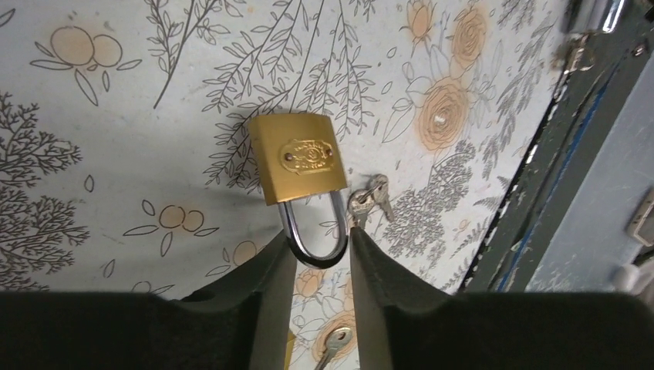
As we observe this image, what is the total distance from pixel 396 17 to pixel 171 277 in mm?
145

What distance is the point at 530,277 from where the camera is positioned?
34.3cm

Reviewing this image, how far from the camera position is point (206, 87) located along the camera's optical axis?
11.4 cm

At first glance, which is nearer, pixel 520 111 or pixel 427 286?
pixel 427 286

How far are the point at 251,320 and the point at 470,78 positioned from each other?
0.178 metres

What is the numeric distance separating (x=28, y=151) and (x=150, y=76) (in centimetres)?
4.0

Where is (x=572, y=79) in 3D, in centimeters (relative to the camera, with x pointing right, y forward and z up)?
(18.4, 24.7, 8.2)

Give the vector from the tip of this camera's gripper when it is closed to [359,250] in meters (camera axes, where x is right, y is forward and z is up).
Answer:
(0.012, -0.038, -0.002)

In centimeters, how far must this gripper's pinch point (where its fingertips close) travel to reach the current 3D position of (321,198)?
1.7

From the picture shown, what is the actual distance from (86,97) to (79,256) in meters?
0.053

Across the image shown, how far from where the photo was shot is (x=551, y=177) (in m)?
0.285

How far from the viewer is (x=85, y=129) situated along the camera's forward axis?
9.9 centimetres

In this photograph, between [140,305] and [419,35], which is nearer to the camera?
[140,305]

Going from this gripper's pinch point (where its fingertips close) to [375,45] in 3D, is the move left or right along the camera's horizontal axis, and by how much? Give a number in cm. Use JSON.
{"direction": "right", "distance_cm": 2.2}

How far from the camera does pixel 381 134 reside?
16.4 centimetres

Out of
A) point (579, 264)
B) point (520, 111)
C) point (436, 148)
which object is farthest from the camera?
point (579, 264)

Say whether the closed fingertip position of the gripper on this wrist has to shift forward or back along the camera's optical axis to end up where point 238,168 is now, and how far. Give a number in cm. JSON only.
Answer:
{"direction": "back", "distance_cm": 1.8}

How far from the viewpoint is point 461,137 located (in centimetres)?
20.0

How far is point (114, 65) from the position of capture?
0.320ft

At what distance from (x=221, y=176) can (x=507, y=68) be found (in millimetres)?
180

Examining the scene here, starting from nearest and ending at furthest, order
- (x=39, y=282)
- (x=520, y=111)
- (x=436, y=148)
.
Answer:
(x=39, y=282) < (x=436, y=148) < (x=520, y=111)

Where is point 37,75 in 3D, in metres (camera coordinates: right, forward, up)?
(-0.079, 0.090, 0.031)

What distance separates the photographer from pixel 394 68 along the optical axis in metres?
0.154

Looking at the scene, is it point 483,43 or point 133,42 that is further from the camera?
point 483,43

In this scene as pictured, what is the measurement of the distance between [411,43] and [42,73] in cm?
13.8

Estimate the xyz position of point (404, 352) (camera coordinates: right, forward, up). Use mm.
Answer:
(13, 56, -28)

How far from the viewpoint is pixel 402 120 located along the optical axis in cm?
16.9
